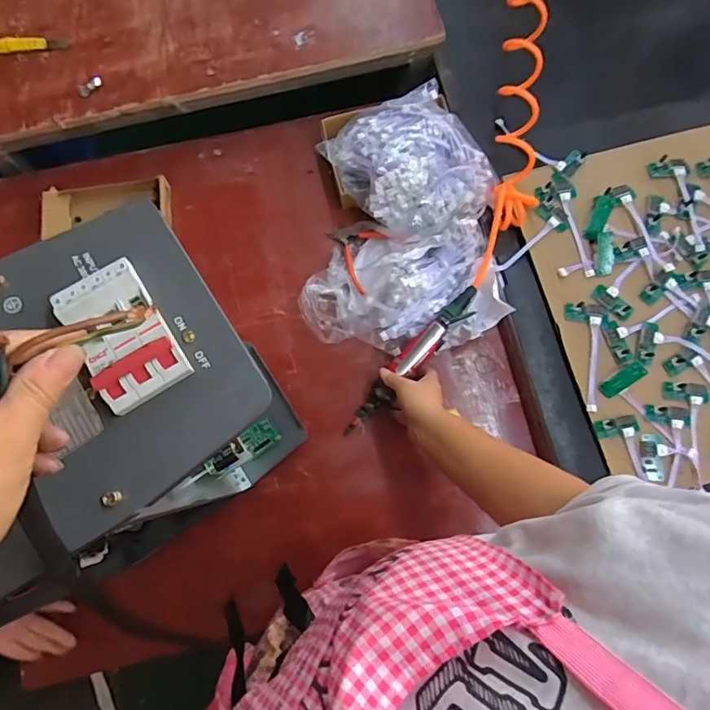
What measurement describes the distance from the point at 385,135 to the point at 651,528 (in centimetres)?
64.4

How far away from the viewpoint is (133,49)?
76.9 cm

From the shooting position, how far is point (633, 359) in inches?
26.97

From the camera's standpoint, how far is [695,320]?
0.70m

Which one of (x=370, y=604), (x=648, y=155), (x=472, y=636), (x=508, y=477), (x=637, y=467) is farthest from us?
(x=648, y=155)

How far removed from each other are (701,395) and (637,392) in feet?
0.29

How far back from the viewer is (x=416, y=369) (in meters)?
0.73

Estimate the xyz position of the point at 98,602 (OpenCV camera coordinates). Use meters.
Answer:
(-0.338, 0.326, 0.633)

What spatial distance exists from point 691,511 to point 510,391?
47.6cm

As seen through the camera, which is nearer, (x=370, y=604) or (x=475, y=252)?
(x=370, y=604)

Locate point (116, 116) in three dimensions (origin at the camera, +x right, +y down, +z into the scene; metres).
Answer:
(-0.381, -0.379, 0.764)

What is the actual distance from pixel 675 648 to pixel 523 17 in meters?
0.85

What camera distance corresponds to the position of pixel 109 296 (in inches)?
12.43

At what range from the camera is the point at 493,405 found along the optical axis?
0.76 meters

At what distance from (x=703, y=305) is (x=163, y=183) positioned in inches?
33.53

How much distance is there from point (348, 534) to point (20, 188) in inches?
31.03

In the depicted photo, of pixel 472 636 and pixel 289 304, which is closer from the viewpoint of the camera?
pixel 472 636

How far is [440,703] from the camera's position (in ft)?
0.75

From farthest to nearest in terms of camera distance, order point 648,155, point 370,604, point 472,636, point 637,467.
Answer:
point 648,155, point 637,467, point 370,604, point 472,636

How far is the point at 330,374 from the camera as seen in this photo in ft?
2.47

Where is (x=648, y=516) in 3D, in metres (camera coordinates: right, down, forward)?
(0.150, 0.082, 0.245)

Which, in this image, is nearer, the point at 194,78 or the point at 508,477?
the point at 508,477

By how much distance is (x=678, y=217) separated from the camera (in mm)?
720
